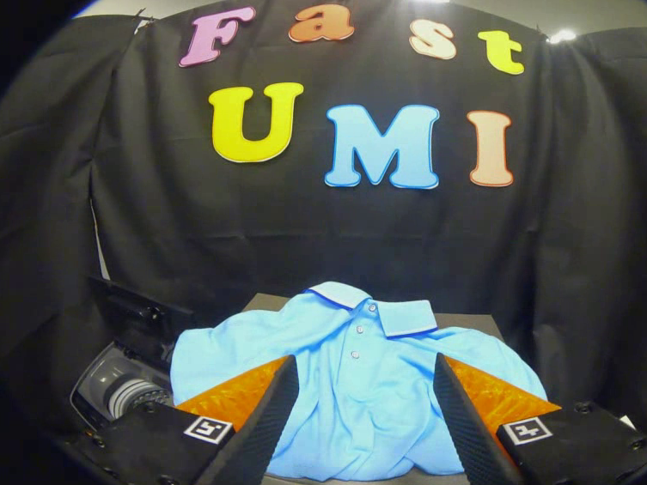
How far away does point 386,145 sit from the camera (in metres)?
0.77

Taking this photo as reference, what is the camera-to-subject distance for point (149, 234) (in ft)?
2.88

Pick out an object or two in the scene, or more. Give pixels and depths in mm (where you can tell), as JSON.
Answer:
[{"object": "small table", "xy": [470, 324]}, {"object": "light blue polo shirt", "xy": [358, 378], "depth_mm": 224}, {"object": "washing machine", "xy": [118, 386]}]

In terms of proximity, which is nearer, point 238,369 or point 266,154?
point 238,369

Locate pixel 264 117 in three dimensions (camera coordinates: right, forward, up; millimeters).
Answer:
(-213, 808, 465)

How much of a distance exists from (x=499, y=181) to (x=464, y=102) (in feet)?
1.03

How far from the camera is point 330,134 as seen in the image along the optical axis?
807 mm

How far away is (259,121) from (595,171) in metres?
1.06

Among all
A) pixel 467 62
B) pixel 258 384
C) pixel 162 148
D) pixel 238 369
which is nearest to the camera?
pixel 258 384

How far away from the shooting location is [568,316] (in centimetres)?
58.0

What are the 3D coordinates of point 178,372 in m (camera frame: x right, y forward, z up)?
(-0.163, 0.231, -0.153)

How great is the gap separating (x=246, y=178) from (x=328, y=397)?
2.687 feet

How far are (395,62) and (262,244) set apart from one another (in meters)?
0.82

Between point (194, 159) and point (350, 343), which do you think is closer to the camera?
point (350, 343)

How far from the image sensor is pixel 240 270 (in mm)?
953

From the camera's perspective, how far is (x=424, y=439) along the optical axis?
146 mm

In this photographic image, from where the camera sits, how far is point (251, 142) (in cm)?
83.9

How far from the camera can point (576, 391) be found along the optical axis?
473 millimetres
